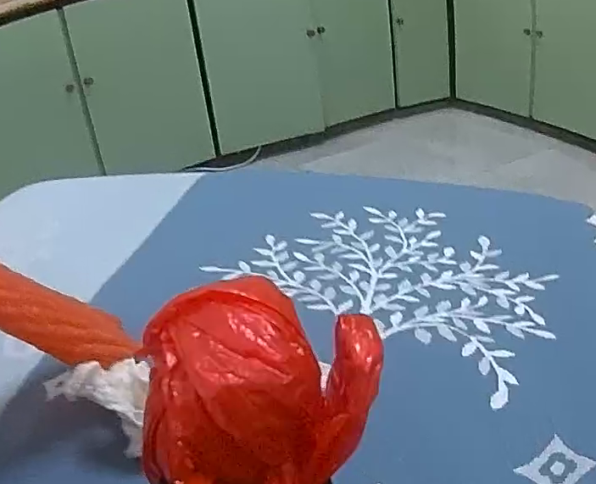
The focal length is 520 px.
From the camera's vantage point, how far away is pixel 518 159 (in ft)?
6.085

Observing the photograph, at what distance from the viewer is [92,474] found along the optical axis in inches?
7.41

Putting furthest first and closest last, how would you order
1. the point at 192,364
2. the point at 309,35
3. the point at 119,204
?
the point at 309,35
the point at 119,204
the point at 192,364

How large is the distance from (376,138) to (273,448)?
2098mm

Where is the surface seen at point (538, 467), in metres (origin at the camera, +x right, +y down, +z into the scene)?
(0.096, 0.081, 0.173)

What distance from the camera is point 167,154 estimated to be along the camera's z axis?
175.5cm

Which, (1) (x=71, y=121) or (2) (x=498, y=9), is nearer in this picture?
(1) (x=71, y=121)

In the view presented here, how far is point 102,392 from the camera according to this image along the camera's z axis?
187 mm

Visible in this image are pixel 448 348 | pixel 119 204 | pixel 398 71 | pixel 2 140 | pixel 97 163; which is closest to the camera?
pixel 448 348

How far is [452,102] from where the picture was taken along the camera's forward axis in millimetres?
2541

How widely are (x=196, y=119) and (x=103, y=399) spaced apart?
1.686 meters

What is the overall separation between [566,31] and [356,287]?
213.6cm

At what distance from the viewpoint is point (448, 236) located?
1.109ft

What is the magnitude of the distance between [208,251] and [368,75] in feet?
6.486

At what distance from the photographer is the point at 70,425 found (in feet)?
0.703

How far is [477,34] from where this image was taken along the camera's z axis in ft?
7.341

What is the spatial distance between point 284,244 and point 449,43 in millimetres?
2394

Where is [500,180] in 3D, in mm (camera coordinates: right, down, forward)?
(686, -234, 1681)

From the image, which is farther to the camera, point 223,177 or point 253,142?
point 253,142

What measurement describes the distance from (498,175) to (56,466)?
176.2 cm

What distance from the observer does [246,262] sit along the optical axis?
12.83 inches

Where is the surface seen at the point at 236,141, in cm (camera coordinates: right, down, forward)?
(-22.0, -37.5, 189.6)
